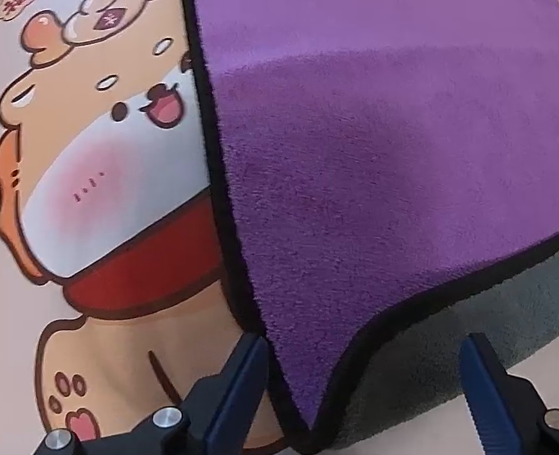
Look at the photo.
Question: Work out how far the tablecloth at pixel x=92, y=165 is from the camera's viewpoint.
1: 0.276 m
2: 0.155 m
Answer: 2

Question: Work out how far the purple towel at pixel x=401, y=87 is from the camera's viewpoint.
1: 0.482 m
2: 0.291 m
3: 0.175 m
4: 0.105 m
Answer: 3

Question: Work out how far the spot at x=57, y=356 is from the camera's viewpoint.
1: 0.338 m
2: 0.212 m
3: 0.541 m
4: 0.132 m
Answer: 4

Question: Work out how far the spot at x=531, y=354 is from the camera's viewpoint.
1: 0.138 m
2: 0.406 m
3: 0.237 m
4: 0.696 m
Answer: 1

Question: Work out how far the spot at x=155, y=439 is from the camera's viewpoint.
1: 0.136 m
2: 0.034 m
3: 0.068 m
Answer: 3

